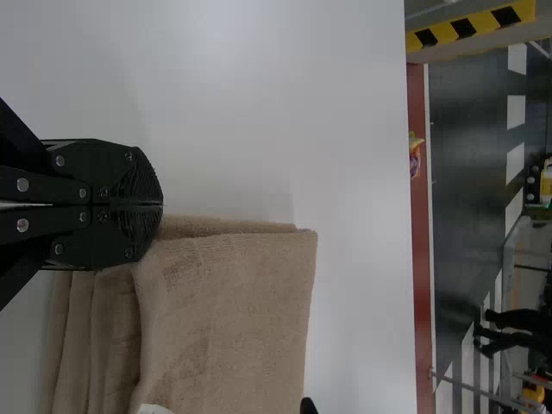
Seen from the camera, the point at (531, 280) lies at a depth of 27 ft.
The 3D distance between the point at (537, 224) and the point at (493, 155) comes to 14 ft.
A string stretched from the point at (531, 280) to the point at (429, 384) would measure 22 ft.
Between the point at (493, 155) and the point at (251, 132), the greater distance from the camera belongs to the point at (493, 155).
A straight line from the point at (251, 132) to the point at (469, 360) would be 17 ft long.
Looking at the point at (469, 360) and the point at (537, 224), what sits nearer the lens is the point at (469, 360).
